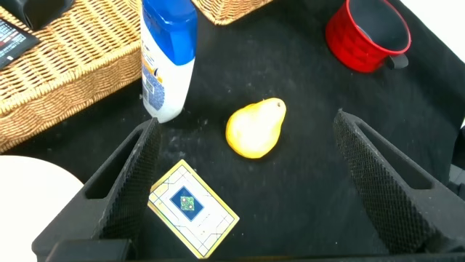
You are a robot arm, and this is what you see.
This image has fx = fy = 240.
Comparing closeness to the camera, which of these claims is a mistake: the pear is nearer or the blue-capped bottle at (x=168, y=17) is nearer? The pear is nearer
Is it untrue that the pear is not left of the blue-capped bottle at (x=168, y=17)? No
If a card slides sideways across the lens and the pear is still visible after the blue-capped bottle at (x=168, y=17) is hidden, which side did the card come from, left or right? Left
If the photo were read like a map with north at the top, which of the pear or the blue-capped bottle at (x=168, y=17) would be further north? The blue-capped bottle
